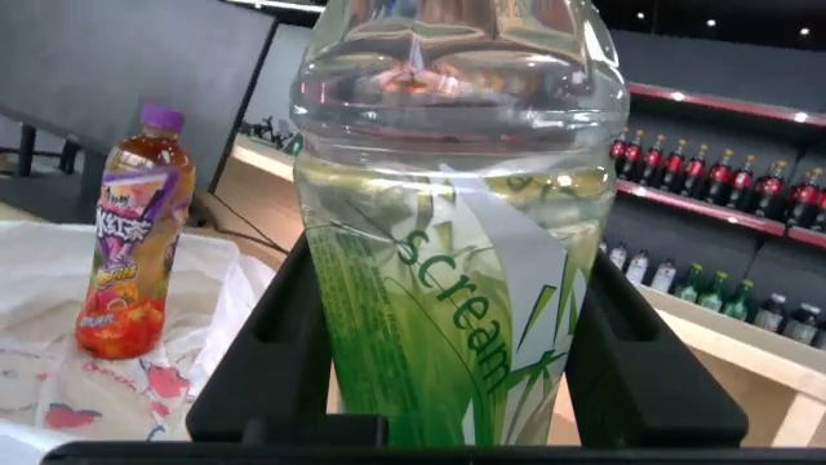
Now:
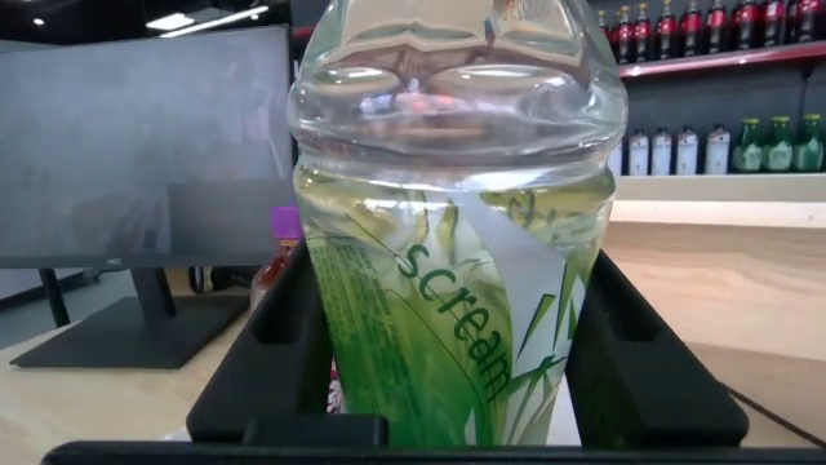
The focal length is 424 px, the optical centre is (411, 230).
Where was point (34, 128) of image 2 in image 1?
[63, 17]
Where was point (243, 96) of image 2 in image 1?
[222, 54]
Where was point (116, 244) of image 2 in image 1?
[83, 123]
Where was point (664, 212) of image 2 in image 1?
hidden
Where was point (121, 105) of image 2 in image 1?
[134, 26]
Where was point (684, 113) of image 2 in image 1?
[649, 240]
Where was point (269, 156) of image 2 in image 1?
[221, 104]
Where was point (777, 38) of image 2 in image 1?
[739, 203]
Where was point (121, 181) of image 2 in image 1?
[109, 80]
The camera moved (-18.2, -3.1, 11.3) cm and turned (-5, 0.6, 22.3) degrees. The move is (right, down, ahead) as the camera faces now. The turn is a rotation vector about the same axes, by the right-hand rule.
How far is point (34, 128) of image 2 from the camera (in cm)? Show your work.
Match in image 1: (63, 17)
Lens distortion: small
With the camera's turn undone = (63, 17) rotated by (5, -0.6, -22.3) degrees = (-21, 126)
Shift in x = -21 - 34 = -55 px
Pixels from centre = -21 - 411 = -432 px
Depth = (focal length × move right - pixels from centre × move ahead) / shift = (424 × (-18.2) - (-432) × 11.3) / (-55) = (-7716.8 - (-4881.6)) / (-55) = -2835.2 / (-55) = 51.5 cm
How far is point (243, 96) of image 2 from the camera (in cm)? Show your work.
Match in image 1: (222, 54)
Lens distortion: small
With the camera's turn undone = (222, 54) rotated by (5, -0.6, -22.3) degrees = (148, 100)
Shift in x = 148 - 243 = -95 px
Pixels from centre = 148 - 411 = -263 px
Depth = (focal length × move right - pixels from centre × move ahead) / shift = (424 × (-18.2) - (-263) × 11.3) / (-95) = (-7716.8 - (-2971.9)) / (-95) = -4744.9 / (-95) = 49.9 cm
